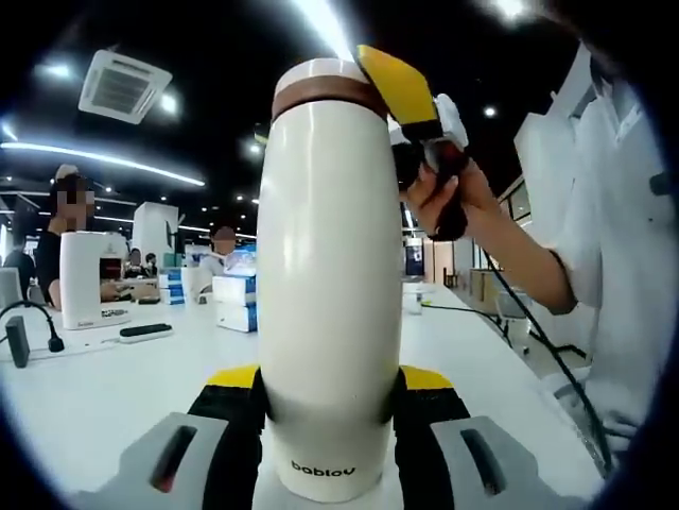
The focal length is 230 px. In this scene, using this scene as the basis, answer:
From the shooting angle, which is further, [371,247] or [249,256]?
[249,256]

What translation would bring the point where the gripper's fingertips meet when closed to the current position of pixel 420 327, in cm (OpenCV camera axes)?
(17.7, 8.2, 31.6)

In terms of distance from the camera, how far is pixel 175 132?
7.509ft

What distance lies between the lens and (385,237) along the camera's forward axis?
7.7 cm

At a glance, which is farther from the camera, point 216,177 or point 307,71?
point 216,177

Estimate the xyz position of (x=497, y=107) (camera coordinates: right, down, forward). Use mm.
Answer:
(2170, -2129, 1911)

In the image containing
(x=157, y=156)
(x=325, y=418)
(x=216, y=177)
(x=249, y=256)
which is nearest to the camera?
(x=325, y=418)

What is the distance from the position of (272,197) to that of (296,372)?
62mm

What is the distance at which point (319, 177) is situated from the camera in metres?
0.070

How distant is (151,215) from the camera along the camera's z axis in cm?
418.4

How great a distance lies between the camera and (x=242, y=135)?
9.358 feet

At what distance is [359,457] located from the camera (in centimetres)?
7.1

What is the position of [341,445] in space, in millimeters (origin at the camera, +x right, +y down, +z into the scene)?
(1, 71, 68)

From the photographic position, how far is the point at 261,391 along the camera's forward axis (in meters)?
0.081

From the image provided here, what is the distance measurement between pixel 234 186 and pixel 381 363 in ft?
17.789

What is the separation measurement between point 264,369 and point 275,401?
14 mm

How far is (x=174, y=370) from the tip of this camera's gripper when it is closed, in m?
0.235

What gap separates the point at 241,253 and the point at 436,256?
596.9cm

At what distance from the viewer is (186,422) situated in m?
0.045

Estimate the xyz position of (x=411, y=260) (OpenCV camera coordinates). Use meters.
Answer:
(1.909, -0.099, 5.658)

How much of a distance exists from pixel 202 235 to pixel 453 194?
658.1 cm

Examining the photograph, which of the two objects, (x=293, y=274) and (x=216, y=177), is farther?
(x=216, y=177)

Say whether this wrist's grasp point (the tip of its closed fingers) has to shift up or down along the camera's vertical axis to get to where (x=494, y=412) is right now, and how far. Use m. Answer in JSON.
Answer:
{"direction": "down", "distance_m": 0.078}

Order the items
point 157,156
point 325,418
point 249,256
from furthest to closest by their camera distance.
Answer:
1. point 157,156
2. point 249,256
3. point 325,418

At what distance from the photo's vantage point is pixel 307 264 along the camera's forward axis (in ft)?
0.231

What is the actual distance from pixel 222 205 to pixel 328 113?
6291 millimetres

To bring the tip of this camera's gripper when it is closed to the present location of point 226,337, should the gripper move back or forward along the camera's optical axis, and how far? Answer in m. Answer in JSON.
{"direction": "forward", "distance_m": 0.249}
